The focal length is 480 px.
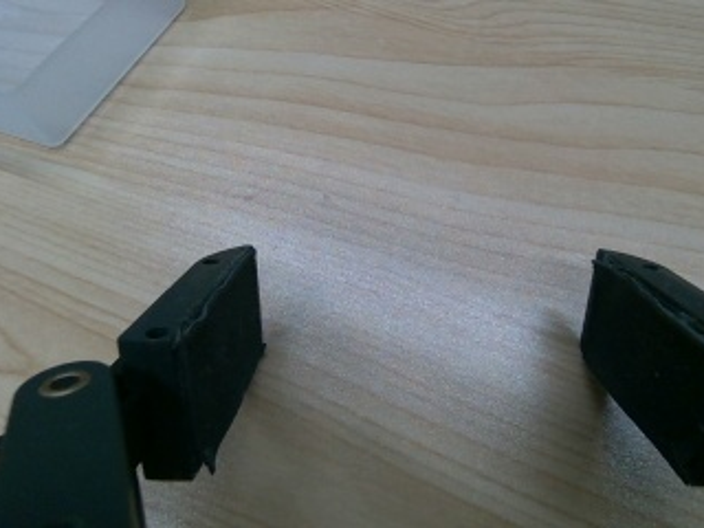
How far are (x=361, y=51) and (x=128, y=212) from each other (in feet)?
0.273

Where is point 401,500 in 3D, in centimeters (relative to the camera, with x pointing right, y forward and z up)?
(0.9, 8.9, -4.4)

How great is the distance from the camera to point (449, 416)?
0.313 ft

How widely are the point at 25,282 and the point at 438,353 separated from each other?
0.318 feet

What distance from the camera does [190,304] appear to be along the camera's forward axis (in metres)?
0.069

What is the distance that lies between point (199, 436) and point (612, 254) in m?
0.076

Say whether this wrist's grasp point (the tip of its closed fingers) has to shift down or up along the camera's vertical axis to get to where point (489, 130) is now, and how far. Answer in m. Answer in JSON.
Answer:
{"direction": "up", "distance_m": 0.044}

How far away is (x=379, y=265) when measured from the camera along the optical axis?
4.44 inches

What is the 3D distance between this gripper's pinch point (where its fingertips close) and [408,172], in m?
0.033

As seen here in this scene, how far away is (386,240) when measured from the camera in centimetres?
11.6

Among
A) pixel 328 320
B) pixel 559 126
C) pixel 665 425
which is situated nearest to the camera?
pixel 665 425

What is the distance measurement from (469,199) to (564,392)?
0.051 m

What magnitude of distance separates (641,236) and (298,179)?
87mm

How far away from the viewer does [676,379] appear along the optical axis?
0.215 feet

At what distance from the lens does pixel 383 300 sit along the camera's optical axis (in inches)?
4.27

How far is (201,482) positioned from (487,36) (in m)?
0.147

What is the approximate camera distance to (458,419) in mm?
95

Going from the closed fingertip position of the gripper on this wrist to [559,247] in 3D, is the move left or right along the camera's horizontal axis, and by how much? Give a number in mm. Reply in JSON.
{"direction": "right", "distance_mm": 34}

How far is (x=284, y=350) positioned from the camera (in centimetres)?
10.4

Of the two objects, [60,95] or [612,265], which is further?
[60,95]

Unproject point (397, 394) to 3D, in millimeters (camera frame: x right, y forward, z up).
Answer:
(9, 98, -27)

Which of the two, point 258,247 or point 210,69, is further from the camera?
point 210,69

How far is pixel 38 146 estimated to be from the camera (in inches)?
5.37

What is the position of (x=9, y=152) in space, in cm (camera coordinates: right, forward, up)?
(-9.3, 13.6, 3.0)

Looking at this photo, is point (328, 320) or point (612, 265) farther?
point (328, 320)

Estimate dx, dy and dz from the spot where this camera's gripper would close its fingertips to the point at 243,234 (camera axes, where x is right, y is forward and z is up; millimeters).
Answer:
(-42, 7, 14)

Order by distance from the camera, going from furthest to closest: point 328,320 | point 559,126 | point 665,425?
point 559,126 → point 328,320 → point 665,425
